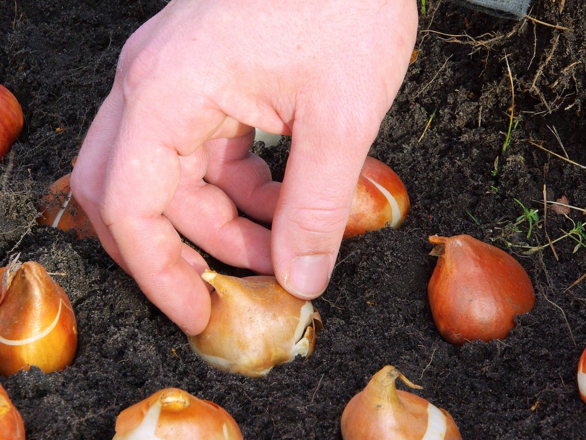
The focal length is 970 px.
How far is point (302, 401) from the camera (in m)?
0.274
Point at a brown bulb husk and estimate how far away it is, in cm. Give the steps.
Position in the image: (254, 326)
Endpoints: (190, 336), (320, 326)
Size in pixels = √((320 - 190)² + (336 - 326)²) = 130 px
Actual size ≈ 3.9 cm
Distance from the camera = focal length × actual size / size in pixels = 970 × 3.9 / 130 = 29.1 cm
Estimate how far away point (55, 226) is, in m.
0.331
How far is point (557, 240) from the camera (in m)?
0.328
